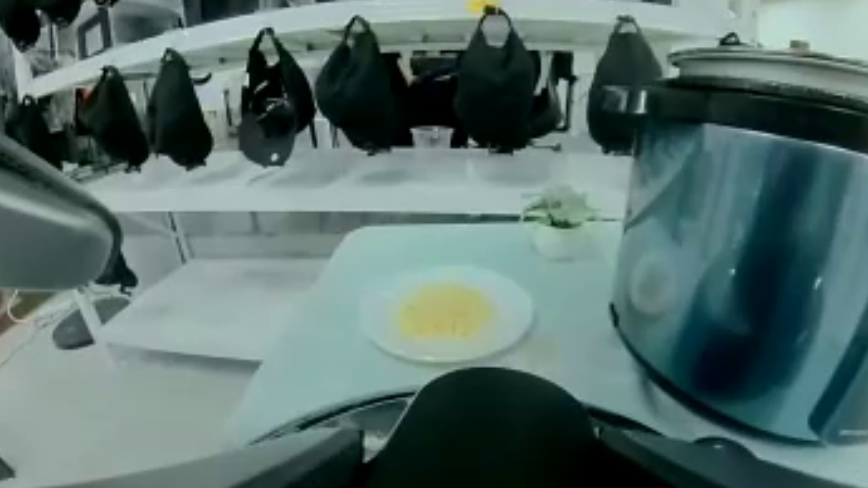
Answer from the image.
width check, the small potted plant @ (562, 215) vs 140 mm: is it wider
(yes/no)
No

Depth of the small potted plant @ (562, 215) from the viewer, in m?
About 0.429 m

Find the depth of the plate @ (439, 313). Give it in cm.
About 33.5 cm

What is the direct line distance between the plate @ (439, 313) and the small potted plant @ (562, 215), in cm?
About 18.8 cm

